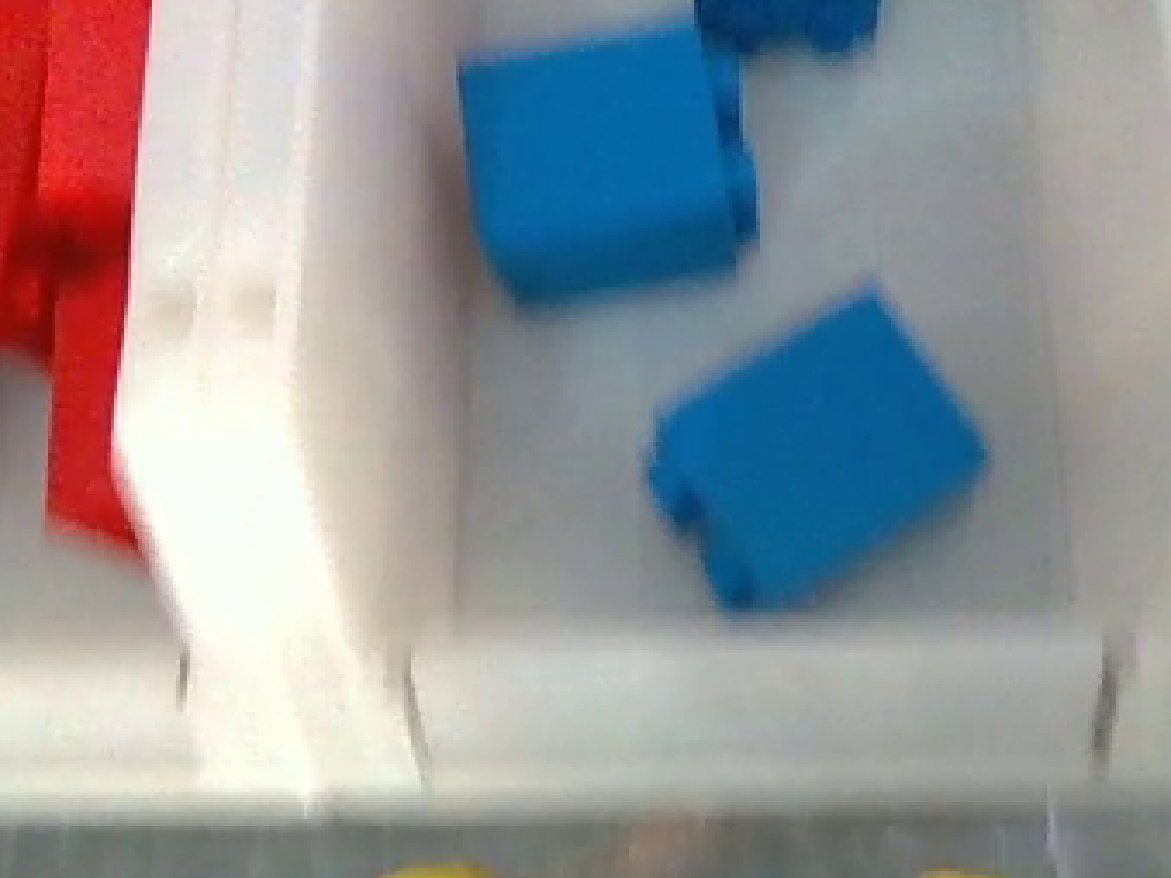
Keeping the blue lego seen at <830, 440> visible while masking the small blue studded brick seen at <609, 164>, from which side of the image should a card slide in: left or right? left
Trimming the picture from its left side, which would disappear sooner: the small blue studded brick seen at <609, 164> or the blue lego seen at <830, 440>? the small blue studded brick
